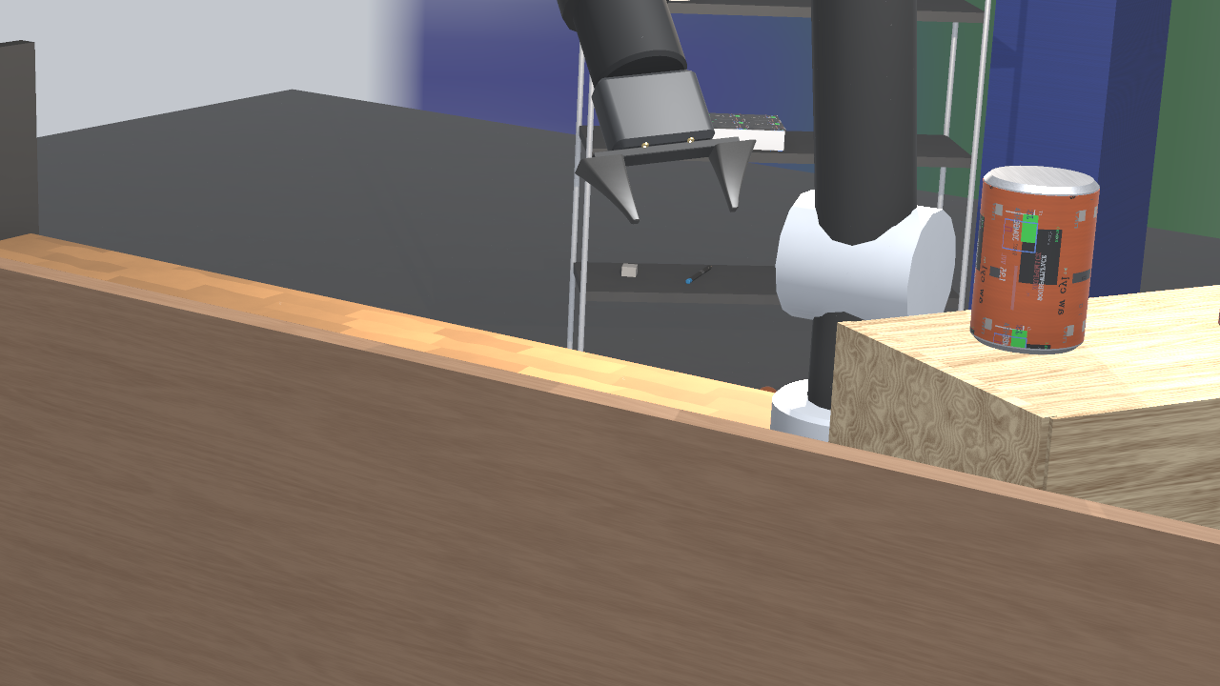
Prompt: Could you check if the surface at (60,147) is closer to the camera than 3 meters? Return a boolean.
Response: False

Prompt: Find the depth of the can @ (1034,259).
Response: The can @ (1034,259) appears at a camera distance of 1.49 meters.

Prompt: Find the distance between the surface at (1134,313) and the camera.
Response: As far as I can tell, the surface at (1134,313) is 1.62 meters from the camera.

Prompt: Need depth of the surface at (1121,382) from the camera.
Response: The depth of the surface at (1121,382) is 1.46 meters.

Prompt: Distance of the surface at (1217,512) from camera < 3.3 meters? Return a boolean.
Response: True

